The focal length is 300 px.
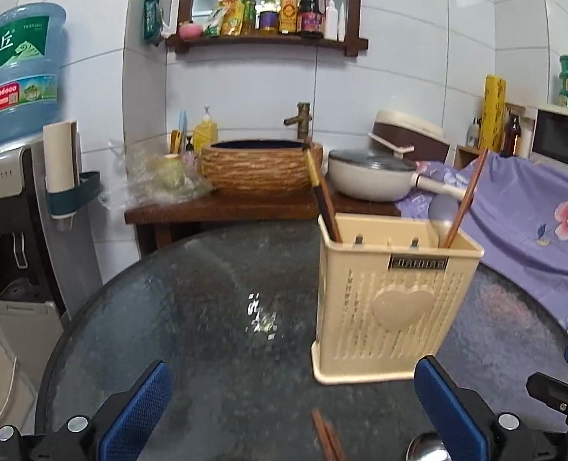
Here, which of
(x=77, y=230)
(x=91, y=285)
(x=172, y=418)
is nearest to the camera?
(x=172, y=418)

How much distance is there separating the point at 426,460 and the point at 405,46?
139.5cm

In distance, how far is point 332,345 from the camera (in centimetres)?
26.0

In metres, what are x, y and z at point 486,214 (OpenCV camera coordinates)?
(0.595, -0.069, 0.749)

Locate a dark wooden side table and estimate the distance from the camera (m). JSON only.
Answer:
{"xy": [245, 210], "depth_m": 0.807}

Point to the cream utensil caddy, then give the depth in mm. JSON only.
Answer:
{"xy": [388, 306], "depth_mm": 238}

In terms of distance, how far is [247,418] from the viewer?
23.7 centimetres

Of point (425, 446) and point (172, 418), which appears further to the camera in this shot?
point (172, 418)

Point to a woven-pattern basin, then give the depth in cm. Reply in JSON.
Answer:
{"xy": [260, 167], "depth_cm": 80.1}

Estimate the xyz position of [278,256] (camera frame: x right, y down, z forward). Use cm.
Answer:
(-1.0, 4.6, 54.7)

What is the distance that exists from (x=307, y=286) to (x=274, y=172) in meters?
0.440

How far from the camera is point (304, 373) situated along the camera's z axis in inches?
11.53

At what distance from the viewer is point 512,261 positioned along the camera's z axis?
0.671m

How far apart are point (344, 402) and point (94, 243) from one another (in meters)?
0.934

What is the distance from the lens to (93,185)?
0.711 metres

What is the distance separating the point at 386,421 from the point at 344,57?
124.3cm

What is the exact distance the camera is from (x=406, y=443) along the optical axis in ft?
0.674

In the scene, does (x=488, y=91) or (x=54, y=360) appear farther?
(x=488, y=91)

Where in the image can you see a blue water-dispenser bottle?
(21, 71)

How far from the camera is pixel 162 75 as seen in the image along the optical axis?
1.014 m

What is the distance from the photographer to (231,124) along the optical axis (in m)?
1.158
